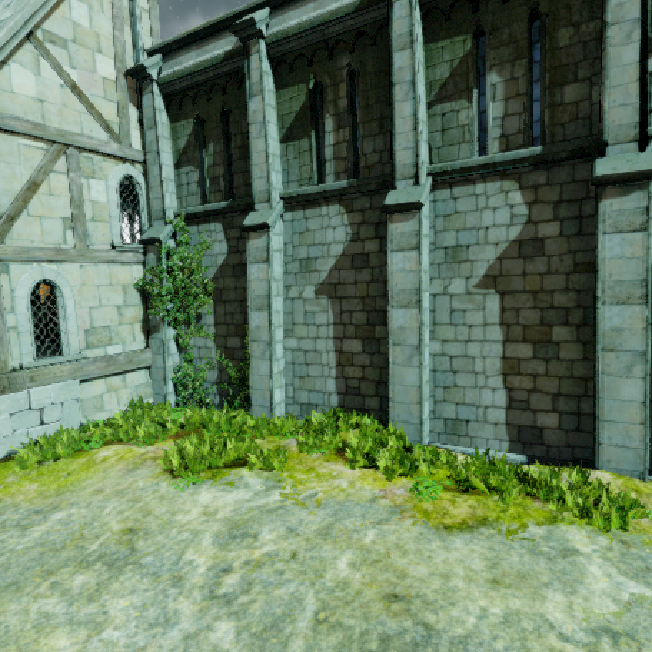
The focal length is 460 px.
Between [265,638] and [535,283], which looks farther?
[535,283]

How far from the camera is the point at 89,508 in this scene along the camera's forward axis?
25.0ft

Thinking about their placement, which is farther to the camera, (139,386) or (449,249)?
(139,386)

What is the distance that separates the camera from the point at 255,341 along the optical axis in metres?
11.2

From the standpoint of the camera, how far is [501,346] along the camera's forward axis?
8.75 metres

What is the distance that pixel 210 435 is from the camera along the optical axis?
932 centimetres

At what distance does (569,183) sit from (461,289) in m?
2.64

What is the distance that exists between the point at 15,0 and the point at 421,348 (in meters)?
14.3

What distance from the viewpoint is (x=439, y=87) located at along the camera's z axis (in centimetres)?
919

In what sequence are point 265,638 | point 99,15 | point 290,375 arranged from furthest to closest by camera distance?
point 99,15, point 290,375, point 265,638

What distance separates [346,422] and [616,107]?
7.56m

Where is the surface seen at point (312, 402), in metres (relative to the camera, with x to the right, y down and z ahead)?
(-0.31, 1.84, 10.95)

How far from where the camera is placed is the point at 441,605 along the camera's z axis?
444 cm

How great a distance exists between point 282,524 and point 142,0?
14.6 m

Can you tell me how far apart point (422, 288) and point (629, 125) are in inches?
167

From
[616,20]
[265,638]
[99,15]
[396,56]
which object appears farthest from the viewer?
[99,15]

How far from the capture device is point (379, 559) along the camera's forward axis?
5.27 meters

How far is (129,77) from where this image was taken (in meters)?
12.8

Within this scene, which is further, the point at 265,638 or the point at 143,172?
the point at 143,172

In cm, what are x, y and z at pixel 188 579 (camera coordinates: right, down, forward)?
(-165, 305, 549)

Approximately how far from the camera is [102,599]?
5.36 metres

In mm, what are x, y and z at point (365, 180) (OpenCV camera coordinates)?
(873, -3165, 10012)

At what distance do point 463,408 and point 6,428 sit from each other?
951 cm
